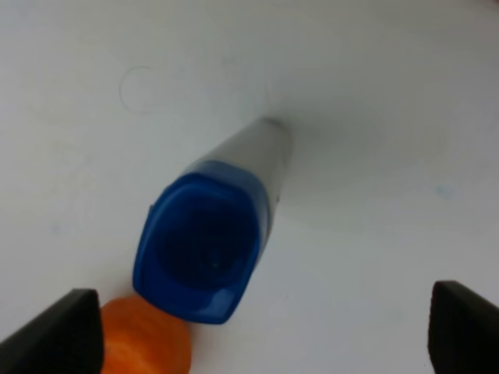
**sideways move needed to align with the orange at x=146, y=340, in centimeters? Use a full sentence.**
The lateral offset of the orange at x=146, y=340 from the gripper fingertips is 5.9 centimeters left.

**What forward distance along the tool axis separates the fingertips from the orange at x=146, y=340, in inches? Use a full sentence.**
For the fingertips to be even with the orange at x=146, y=340, the arm must advance 4.8 inches.

